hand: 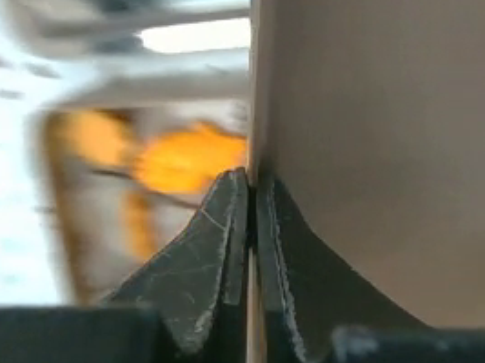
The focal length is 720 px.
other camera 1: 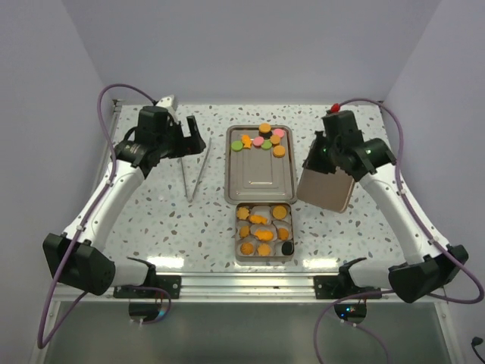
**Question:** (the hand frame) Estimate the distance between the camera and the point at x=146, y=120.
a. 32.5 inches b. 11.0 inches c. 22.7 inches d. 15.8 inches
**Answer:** d

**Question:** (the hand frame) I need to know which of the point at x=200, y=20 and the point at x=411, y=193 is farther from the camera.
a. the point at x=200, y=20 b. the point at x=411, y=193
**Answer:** a

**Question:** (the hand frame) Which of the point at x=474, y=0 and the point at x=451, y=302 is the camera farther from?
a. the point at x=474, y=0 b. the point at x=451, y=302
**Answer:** b

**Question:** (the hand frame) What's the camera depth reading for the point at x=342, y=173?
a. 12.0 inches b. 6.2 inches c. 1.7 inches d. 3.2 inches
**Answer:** b

